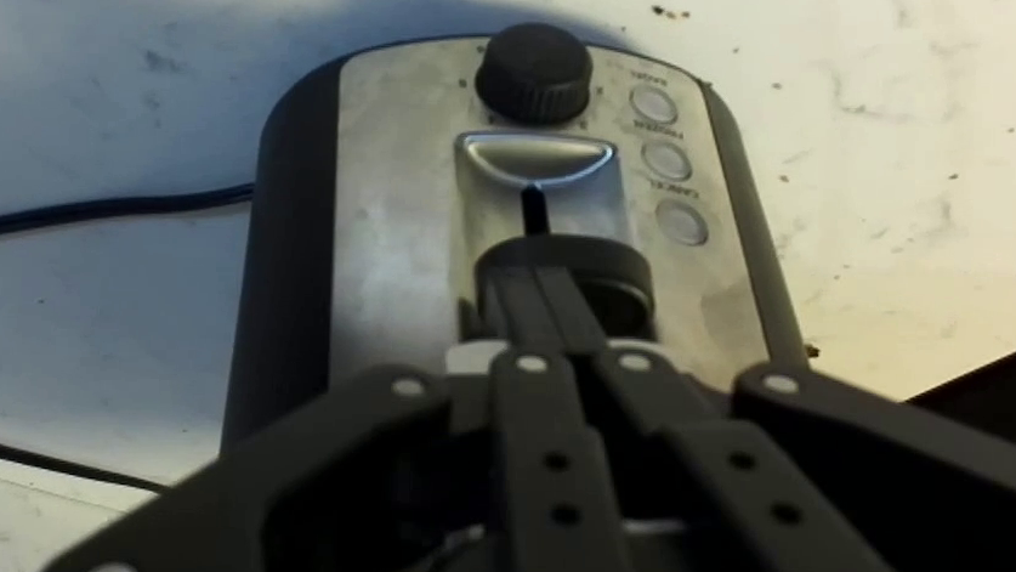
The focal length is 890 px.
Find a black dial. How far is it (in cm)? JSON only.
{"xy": [535, 71], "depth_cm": 21.6}
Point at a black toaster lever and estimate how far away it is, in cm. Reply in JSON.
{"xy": [624, 268], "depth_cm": 18.3}
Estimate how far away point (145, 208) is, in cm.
32.4
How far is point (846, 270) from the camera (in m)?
0.343
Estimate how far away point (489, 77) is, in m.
0.222
